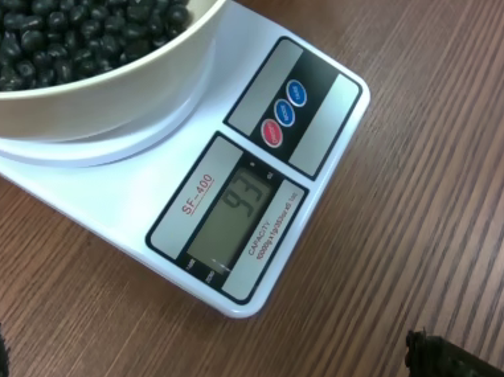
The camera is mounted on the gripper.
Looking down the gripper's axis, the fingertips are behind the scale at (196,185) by 120mm.
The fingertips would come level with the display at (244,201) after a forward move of 119mm.
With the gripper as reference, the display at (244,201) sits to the right.
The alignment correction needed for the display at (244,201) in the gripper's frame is 14mm right and 20mm down.
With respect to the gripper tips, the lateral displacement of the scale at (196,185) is 10mm left.
